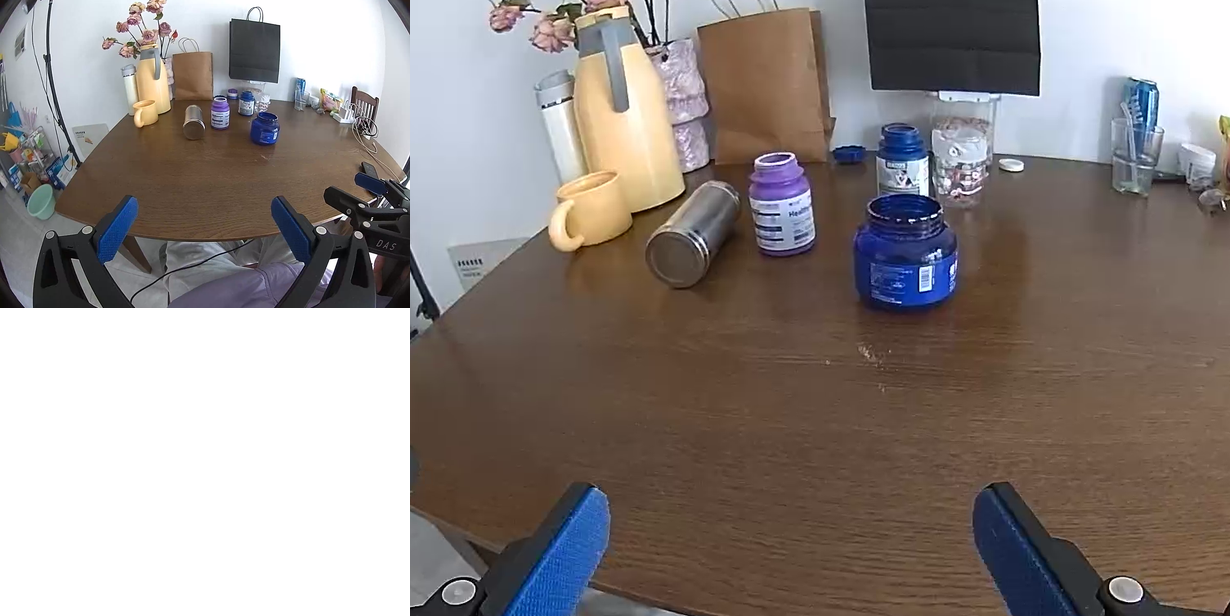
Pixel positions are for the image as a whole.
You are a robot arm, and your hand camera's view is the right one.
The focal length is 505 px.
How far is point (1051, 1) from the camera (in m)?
0.586
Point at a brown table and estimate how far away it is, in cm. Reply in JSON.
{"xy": [879, 412], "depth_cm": 32.4}
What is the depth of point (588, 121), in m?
0.615
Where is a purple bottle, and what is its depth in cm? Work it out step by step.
Pixel: (783, 205)
Edges: (750, 209), (812, 198)
Size in the image = √((812 − 750)² + (209 − 198)²) = 63 px
Real size ≈ 6.3 cm
Depth = focal length × real size / size in the image = 505 × 6.3 / 63 = 50.5 cm
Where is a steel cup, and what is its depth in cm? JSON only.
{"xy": [692, 234], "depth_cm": 45.8}
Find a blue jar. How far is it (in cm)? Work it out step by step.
Pixel: (905, 264)
Edges: (853, 251), (958, 251)
Size in the image = 958 − 853 = 105 px
Real size ≈ 8.4 cm
Depth = focal length × real size / size in the image = 505 × 8.4 / 105 = 40.4 cm
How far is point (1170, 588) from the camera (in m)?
0.184
